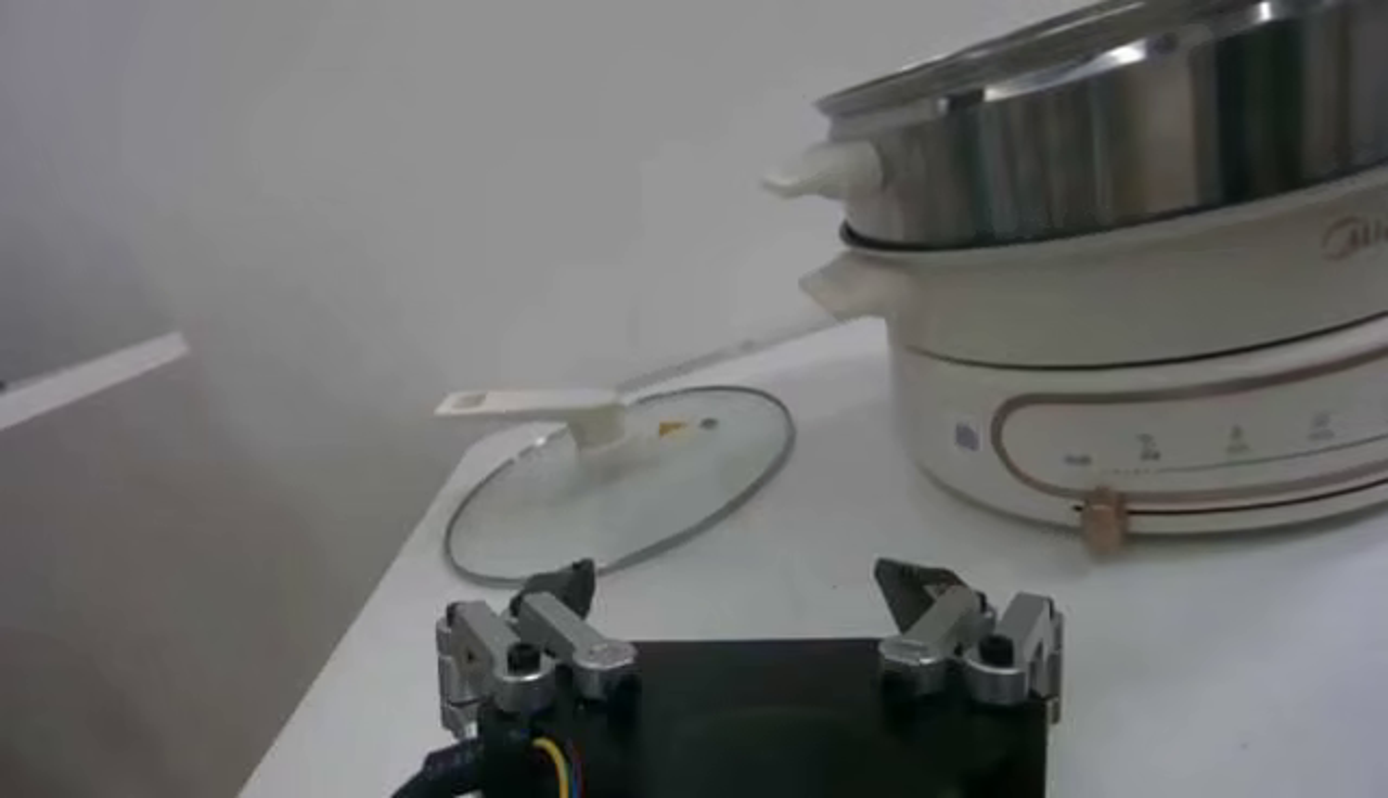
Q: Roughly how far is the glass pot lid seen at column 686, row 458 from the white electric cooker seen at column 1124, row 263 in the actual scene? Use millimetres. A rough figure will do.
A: 342
